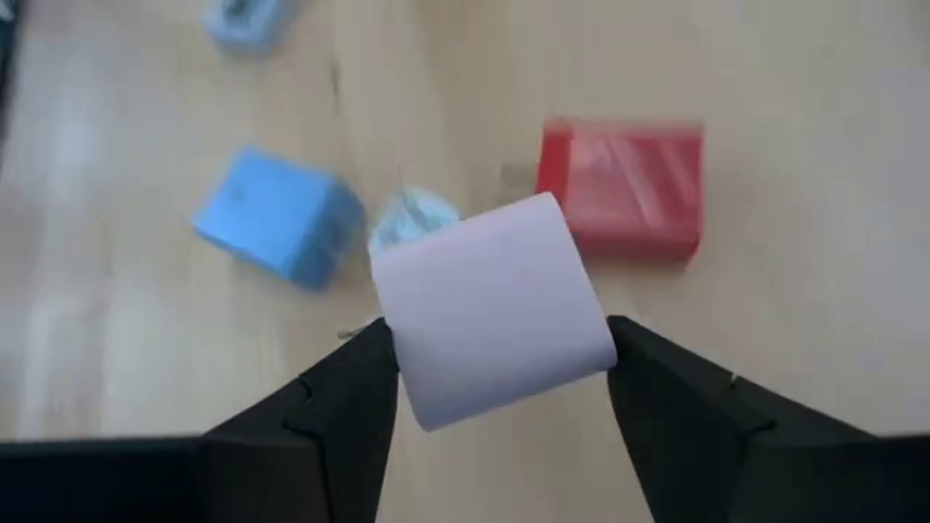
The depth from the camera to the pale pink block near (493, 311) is 10 cm.
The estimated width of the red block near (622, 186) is 5 cm.
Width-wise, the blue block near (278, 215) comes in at 6 cm.
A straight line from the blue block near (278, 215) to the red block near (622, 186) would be 13 cm long.
